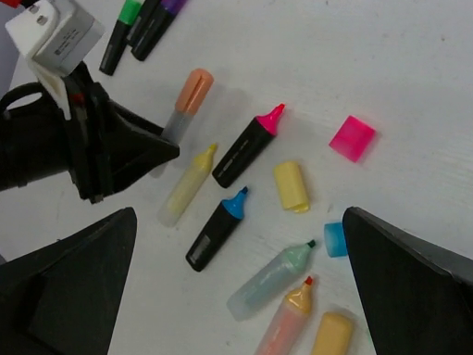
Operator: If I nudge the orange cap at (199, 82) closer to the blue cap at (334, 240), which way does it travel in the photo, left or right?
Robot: right
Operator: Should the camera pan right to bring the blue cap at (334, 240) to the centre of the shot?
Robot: yes
